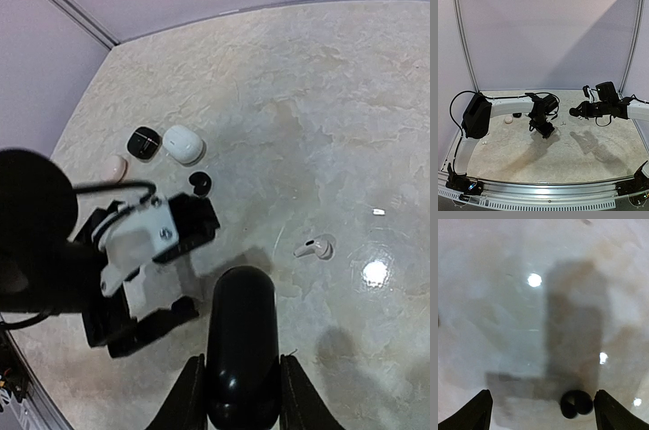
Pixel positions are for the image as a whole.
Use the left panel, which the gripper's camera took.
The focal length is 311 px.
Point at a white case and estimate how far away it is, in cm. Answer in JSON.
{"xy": [184, 143], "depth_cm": 35.8}
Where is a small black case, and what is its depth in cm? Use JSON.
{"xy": [143, 142], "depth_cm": 40.5}
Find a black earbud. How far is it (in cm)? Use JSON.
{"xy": [201, 182], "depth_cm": 34.3}
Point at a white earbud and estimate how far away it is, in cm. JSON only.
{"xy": [316, 248], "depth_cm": 25.1}
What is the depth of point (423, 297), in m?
0.205
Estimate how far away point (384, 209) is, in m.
0.244
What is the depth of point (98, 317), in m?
0.214
